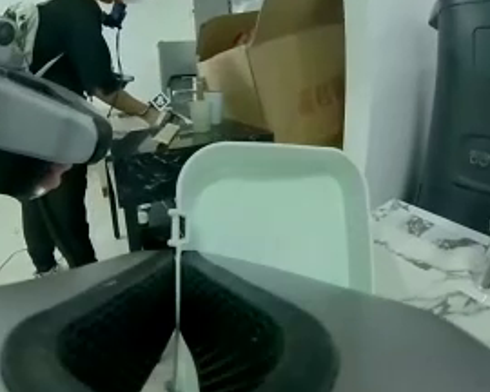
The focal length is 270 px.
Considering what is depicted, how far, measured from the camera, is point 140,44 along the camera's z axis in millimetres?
2541

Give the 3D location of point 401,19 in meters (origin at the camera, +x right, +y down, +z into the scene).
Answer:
(0.542, -0.528, 0.739)

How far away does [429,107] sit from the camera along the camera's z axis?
0.987 m

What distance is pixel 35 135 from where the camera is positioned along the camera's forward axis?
106mm

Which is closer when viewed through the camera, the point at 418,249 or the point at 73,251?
the point at 418,249

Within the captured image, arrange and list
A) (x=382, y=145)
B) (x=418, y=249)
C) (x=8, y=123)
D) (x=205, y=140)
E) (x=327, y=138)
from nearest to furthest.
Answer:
(x=8, y=123) < (x=418, y=249) < (x=205, y=140) < (x=382, y=145) < (x=327, y=138)

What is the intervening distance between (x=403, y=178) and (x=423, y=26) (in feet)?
1.859

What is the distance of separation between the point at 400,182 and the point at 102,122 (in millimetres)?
1131

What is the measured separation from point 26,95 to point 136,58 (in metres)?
3.064

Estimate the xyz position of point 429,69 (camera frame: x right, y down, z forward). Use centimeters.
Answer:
(72.5, -42.6, 91.3)

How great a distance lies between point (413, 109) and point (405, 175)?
0.823ft

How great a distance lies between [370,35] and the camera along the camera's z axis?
2.261ft

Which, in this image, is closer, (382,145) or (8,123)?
(8,123)

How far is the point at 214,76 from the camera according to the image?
1.043 m

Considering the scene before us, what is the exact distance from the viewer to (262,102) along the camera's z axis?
2.803 feet

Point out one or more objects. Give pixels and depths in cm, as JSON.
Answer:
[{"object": "white soap dish", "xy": [275, 209], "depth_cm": 12.4}]

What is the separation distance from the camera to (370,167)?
887 mm

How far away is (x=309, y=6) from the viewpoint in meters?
0.736
